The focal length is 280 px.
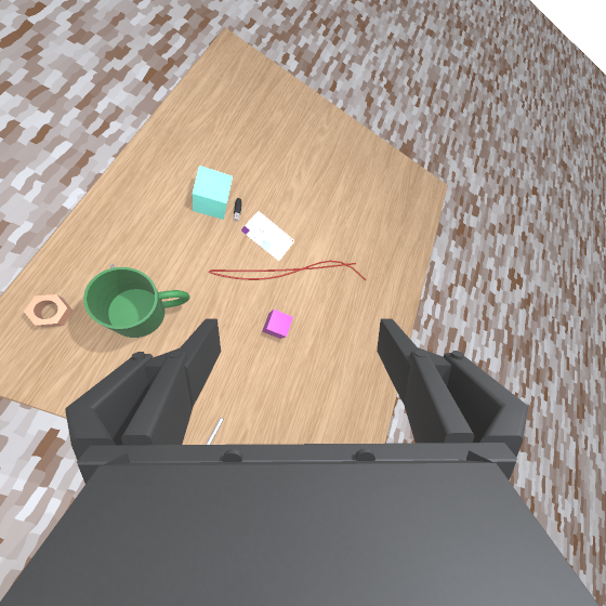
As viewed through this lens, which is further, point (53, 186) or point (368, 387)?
point (53, 186)

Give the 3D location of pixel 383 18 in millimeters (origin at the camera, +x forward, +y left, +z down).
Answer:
(1973, -559, -1970)

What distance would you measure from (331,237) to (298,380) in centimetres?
28.3

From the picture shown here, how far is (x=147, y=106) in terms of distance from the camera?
4.042ft

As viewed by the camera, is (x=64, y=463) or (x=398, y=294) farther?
(x=64, y=463)

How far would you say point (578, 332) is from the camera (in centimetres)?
196.1

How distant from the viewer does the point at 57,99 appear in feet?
3.642

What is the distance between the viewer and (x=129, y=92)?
1.217 m

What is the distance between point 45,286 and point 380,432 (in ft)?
1.854

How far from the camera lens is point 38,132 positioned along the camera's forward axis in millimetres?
1060

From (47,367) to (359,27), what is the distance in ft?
8.216

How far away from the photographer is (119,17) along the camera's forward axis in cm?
127.8

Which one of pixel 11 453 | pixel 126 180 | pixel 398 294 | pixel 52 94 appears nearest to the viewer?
pixel 126 180

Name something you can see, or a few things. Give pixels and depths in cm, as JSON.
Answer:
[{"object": "card", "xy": [267, 235], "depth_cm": 51.9}, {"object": "block", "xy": [277, 324], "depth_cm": 45.3}, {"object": "plug", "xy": [237, 209], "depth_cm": 49.7}, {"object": "mug", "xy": [129, 301], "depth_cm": 41.4}, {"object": "nut", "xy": [41, 303], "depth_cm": 37.0}]

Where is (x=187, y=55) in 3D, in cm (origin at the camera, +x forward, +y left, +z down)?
(135.8, 55.0, -118.1)

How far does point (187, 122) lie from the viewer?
0.513 metres

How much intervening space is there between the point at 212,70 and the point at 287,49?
142.1cm

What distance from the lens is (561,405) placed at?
1736mm
